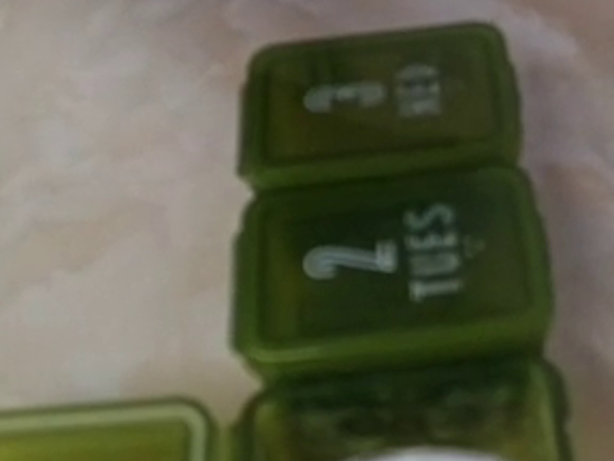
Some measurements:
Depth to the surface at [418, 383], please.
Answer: 131 mm
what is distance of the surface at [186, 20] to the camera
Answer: 215 mm
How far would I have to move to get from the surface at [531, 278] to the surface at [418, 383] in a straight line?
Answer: 19 mm
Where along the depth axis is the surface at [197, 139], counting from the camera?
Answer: 193 mm
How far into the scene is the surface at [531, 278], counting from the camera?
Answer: 133 mm
